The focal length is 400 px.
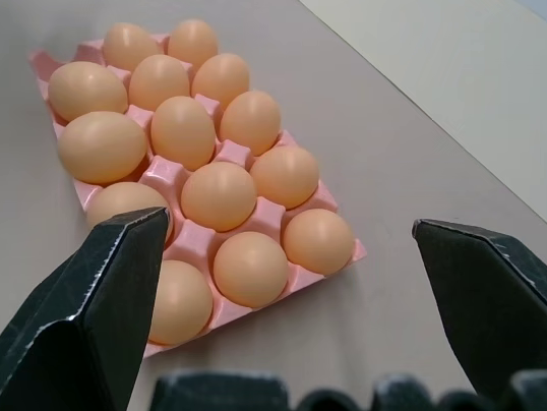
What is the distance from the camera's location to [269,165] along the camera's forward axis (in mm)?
243

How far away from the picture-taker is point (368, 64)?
420 millimetres

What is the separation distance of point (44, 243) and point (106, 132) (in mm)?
74

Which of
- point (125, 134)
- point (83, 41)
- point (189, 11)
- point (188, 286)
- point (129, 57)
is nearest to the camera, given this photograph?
point (188, 286)

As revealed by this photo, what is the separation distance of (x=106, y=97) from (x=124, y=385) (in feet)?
0.697

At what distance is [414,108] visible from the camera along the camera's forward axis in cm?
38.7

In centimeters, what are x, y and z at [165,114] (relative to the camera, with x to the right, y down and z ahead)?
(-6.5, -5.5, 23.9)

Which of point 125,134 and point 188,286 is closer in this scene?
point 188,286

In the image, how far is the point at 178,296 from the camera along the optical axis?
184 mm

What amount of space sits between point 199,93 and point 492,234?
0.240m

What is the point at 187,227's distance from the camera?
0.214 metres

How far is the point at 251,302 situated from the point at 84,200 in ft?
0.336

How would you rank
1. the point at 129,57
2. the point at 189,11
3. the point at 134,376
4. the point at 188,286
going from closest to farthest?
the point at 134,376
the point at 188,286
the point at 129,57
the point at 189,11

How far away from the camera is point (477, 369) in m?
0.079

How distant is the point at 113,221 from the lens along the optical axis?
78mm

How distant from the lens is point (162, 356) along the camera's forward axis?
0.203m

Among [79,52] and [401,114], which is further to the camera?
[401,114]

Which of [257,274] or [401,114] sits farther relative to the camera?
[401,114]

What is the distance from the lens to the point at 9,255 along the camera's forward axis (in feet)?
0.714

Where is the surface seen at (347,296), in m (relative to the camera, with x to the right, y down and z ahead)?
(0.045, 0.055, 0.244)

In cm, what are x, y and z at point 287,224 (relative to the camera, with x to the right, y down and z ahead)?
(0.8, 1.1, 24.4)

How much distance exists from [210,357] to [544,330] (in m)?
0.174

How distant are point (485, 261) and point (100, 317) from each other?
67 mm
